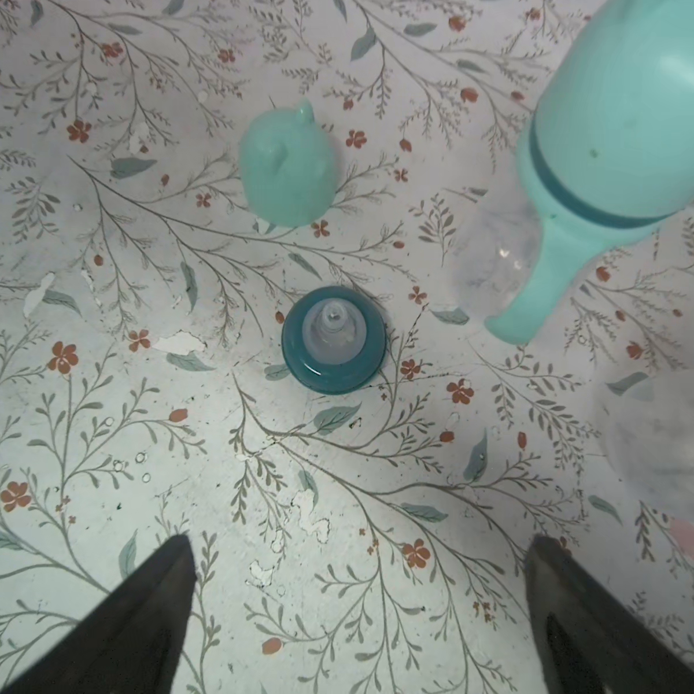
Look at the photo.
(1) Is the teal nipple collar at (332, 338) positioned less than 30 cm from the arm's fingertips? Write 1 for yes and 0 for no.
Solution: 1
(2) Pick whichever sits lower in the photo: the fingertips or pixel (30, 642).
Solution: pixel (30, 642)
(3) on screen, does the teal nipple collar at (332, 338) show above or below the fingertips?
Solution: above
